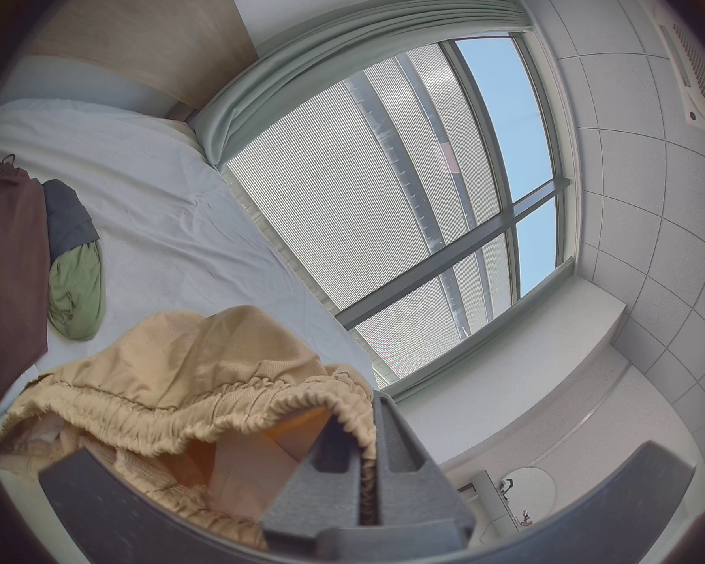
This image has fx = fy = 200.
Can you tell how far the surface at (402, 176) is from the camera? That's 118.2 cm.
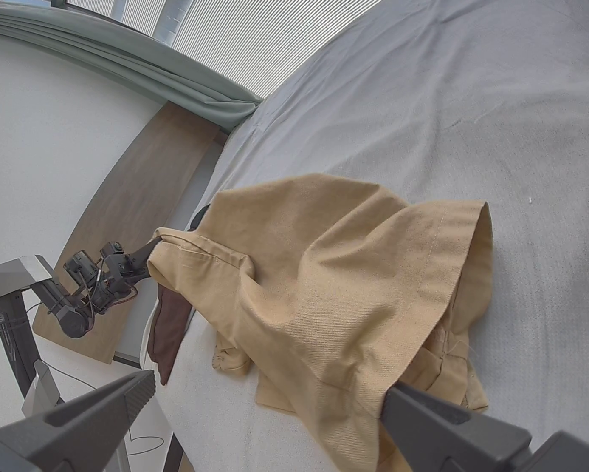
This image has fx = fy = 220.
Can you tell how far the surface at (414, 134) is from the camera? That's 23.2 cm.
